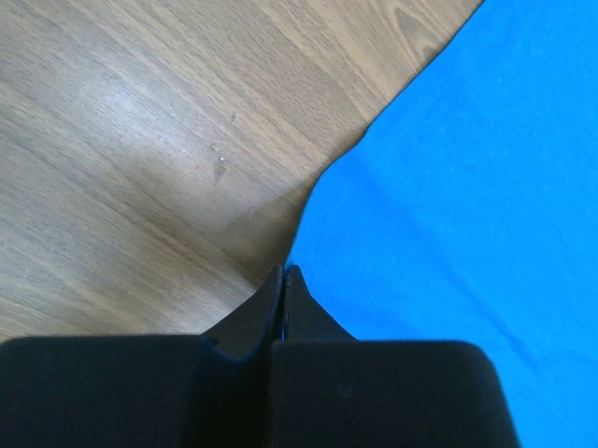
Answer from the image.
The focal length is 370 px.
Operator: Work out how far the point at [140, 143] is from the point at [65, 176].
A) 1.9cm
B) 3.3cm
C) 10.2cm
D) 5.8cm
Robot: B)
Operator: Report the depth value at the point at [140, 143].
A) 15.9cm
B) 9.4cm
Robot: A)
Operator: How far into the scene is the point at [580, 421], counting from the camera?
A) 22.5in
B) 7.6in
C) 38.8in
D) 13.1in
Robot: D)
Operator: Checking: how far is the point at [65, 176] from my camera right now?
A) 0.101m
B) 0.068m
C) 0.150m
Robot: C)
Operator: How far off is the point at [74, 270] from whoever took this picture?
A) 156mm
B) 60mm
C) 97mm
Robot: A)
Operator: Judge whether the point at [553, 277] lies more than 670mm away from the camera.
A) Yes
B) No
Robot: B)
